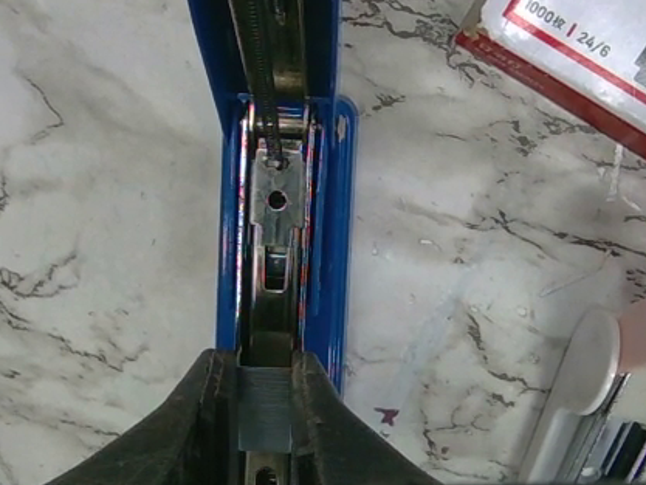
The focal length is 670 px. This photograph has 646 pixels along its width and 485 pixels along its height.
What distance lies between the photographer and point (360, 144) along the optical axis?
16.9 cm

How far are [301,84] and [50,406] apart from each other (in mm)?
127

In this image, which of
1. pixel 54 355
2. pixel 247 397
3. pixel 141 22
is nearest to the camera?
pixel 247 397

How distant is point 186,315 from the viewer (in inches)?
7.19

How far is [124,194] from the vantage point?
176mm

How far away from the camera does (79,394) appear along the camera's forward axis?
190 millimetres

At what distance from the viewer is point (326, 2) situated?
0.110 m

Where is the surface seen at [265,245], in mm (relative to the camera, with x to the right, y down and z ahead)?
(-13, 1, 148)

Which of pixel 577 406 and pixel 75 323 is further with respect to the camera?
pixel 75 323

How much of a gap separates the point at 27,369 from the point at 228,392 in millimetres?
101

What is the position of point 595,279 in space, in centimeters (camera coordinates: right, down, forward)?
(6.9, 1.0, 17.4)

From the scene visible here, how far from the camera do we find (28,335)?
0.187 metres

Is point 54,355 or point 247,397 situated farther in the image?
point 54,355

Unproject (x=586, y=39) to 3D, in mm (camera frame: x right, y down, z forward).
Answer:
(55, -42, 146)

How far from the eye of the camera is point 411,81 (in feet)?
0.542

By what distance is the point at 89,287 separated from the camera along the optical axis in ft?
0.599

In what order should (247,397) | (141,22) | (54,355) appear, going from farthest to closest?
1. (54,355)
2. (141,22)
3. (247,397)

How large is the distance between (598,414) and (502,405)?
0.027 meters

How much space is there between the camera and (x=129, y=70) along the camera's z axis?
168 mm

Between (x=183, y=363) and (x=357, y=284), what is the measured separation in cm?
5.4

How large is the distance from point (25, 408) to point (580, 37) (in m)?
0.176

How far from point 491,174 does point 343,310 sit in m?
0.051
